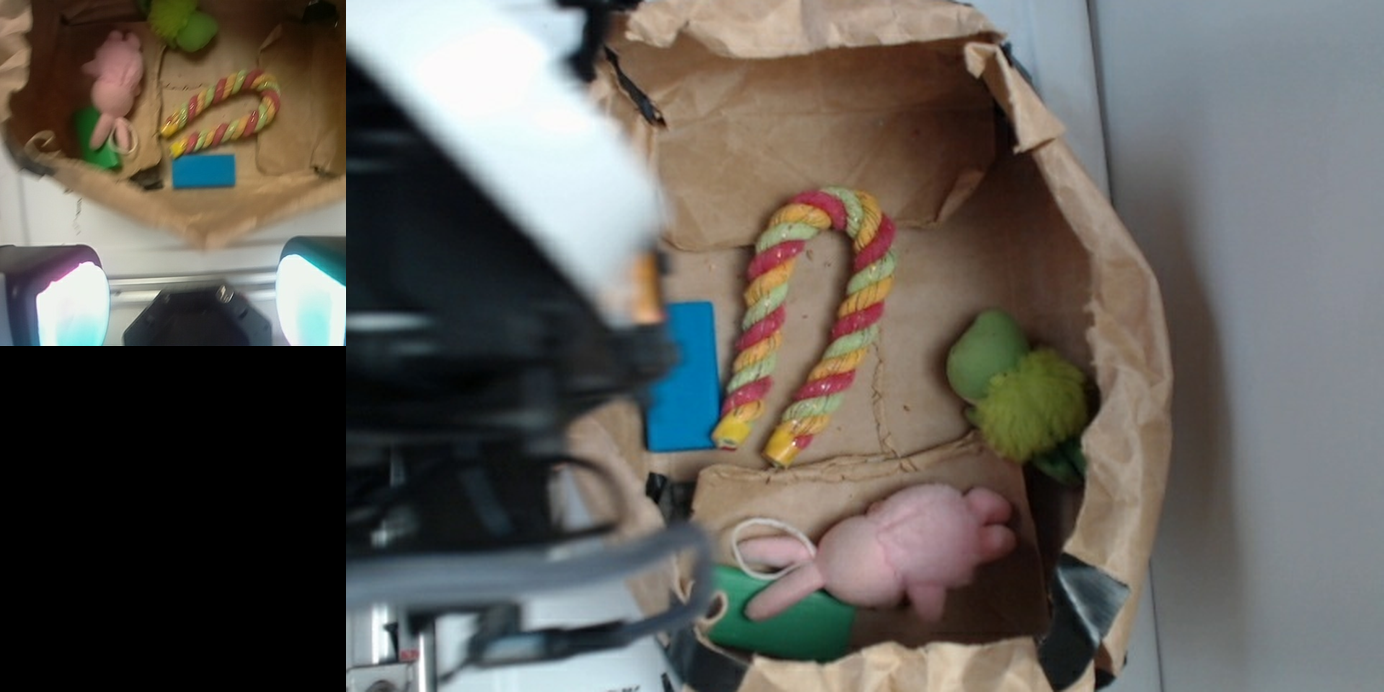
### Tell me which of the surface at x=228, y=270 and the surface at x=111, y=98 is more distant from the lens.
The surface at x=228, y=270 sits farther back.

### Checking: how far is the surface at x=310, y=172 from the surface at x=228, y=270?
They're about 13.1 cm apart.

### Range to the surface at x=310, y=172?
23.0 cm or so.

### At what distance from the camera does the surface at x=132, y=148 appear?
Maybe 23.5 cm.

